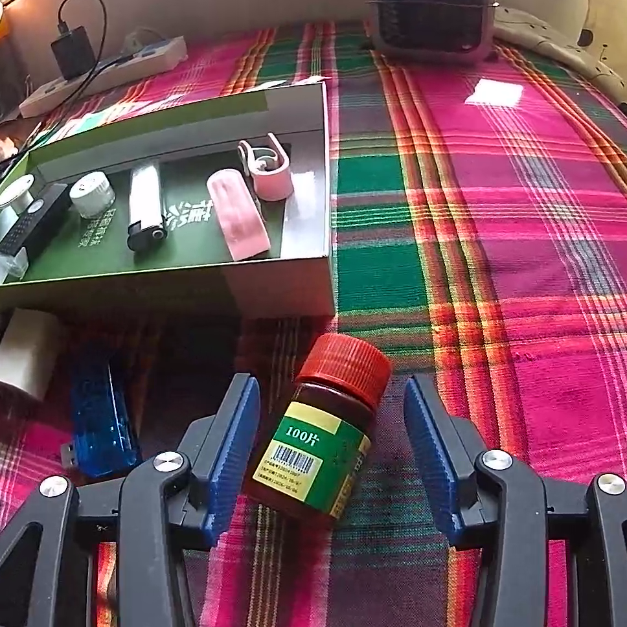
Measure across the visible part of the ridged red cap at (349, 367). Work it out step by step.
Real span ≈ 2.5 cm
Endpoints: (310, 352), (387, 382)
Apparent span = √((387 - 310)² + (382 - 352)²) = 83 px
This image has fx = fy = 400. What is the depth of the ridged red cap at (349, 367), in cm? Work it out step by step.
Distance = focal length · real span / apparent span = 400 · 2.5 / 83 = 12.0 cm
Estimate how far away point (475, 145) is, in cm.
23.2
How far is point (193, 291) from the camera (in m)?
0.15
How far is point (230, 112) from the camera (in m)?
0.24
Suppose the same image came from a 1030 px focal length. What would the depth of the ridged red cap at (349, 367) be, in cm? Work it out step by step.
Distance = focal length · real span / apparent span = 1030 · 2.5 / 83 = 31.0 cm
